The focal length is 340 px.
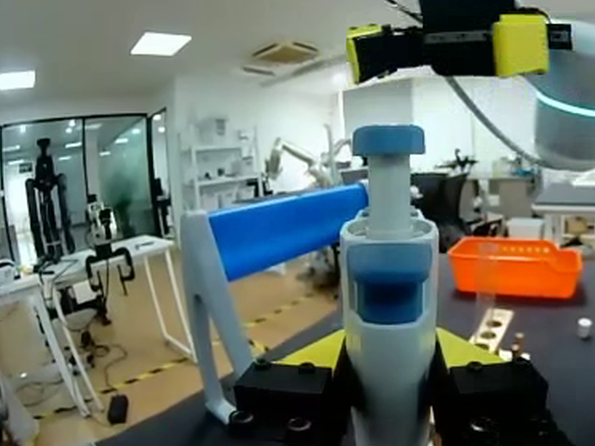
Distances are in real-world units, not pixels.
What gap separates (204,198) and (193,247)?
4.66m

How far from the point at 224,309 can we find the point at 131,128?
616.2 centimetres

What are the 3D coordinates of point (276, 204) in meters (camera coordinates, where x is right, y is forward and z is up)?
(-0.023, 0.375, 0.020)

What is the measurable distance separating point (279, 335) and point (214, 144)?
11.310 feet

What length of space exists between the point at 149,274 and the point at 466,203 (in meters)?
3.61

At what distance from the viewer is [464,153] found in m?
5.01

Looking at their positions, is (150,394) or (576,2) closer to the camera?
(150,394)

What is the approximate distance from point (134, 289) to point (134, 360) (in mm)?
1577

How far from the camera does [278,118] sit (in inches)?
226.52

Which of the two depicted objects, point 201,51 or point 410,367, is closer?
point 410,367

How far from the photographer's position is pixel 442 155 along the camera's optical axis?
209.22 inches

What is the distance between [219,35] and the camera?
3.39 m

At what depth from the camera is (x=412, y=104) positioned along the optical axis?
5.50 meters

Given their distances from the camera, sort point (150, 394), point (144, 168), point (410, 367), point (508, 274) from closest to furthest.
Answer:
point (410, 367) < point (508, 274) < point (150, 394) < point (144, 168)

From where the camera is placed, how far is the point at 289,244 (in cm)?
37.5

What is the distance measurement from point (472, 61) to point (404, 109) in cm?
606.5

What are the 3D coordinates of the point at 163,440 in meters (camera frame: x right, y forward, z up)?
(-0.193, 0.348, -0.273)

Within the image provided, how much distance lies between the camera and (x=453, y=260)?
0.66 m

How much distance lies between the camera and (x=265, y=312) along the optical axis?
2541 millimetres

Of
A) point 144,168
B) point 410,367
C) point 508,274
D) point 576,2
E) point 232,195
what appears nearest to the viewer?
point 410,367

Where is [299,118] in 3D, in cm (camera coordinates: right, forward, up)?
(-2.1, 605.5, 190.2)

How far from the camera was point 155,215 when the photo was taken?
5737 millimetres
